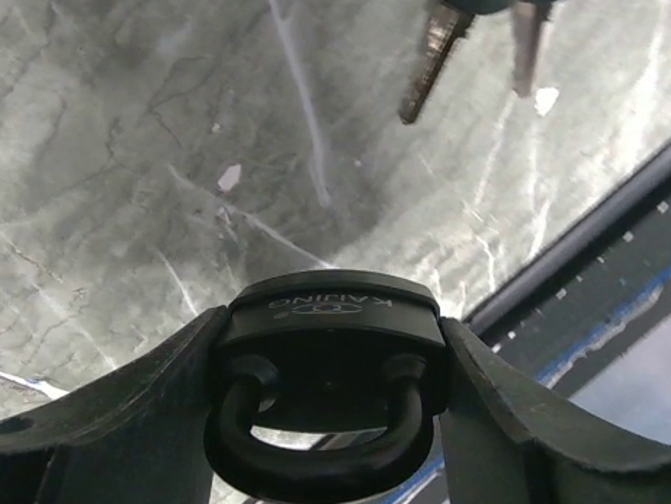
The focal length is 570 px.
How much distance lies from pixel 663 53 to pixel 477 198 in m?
0.083

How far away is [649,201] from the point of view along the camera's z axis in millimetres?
258

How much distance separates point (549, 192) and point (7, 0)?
0.599 ft

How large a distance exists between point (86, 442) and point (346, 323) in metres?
0.064

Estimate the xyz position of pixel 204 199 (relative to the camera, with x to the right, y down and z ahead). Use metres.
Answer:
(-0.035, -0.014, 0.153)

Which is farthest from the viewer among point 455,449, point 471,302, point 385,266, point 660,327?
point 660,327

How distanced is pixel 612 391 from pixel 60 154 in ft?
1.242

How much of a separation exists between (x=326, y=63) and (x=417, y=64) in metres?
0.028

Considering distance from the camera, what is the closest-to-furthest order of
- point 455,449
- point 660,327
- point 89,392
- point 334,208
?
point 89,392
point 455,449
point 334,208
point 660,327

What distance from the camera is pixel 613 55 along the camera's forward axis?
0.185 meters

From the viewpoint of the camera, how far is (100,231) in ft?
0.479

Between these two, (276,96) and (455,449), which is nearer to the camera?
(455,449)

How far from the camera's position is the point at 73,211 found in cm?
14.0

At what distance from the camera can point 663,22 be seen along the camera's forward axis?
0.185m

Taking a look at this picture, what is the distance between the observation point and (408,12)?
0.144 metres

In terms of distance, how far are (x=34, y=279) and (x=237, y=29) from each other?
0.081m

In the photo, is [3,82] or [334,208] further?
[334,208]

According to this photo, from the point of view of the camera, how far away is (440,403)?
0.416 ft

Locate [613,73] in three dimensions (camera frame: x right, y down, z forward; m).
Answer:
(0.095, -0.061, 0.190)

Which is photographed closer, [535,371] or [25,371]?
[25,371]

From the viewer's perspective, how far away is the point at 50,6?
4.38 inches

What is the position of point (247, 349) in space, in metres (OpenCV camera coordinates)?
(-0.019, 0.021, 0.124)

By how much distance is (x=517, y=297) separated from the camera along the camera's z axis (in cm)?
26.3
